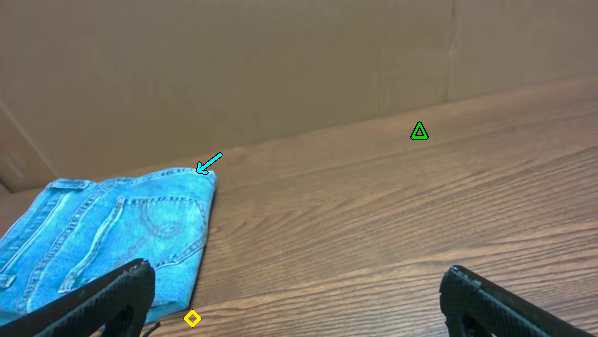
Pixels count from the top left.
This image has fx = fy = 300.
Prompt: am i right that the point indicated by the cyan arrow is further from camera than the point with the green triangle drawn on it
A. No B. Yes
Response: A

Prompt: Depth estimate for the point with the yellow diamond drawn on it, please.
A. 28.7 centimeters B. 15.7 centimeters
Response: A

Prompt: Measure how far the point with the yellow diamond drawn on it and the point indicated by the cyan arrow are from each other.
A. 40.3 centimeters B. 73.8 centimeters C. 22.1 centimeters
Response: C

